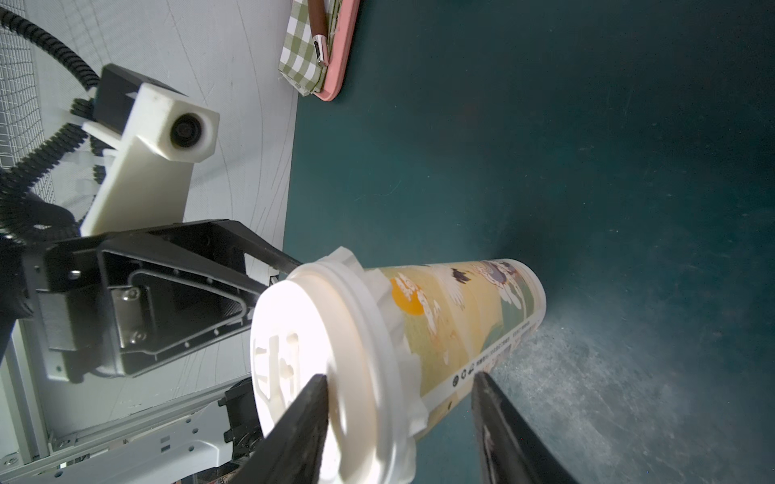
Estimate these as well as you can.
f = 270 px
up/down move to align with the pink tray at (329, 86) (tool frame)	up: 96 mm
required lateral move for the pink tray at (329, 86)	left
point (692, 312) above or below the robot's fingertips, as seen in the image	above
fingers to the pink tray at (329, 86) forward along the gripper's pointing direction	404 mm
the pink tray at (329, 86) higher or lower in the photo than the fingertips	higher
